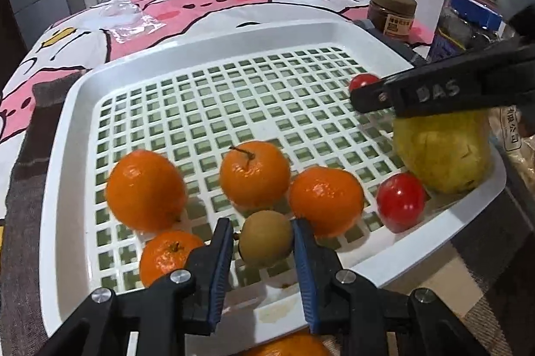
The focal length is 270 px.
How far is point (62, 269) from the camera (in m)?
0.103
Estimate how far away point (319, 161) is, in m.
0.174
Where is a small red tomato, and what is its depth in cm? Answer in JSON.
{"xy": [401, 194], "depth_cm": 12.8}
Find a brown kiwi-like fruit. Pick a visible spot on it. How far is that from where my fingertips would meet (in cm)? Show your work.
Where the fingertips would meet: pixel (261, 226), depth ≈ 13.1 cm
Brown kiwi-like fruit: pixel (266, 231), depth ≈ 11.0 cm
Forward = object depth - fingertip depth = 11.0 - 13.1 = -2.1 cm
Right of the fingertips ≈ 0.2 cm
Down from the fingertips ≈ -0.3 cm
Straight-line distance = √(forward² + right² + down²) = √((-2.1)² + 0.2² + (-0.3)²) = 2.1 cm
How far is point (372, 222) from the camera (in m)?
0.144
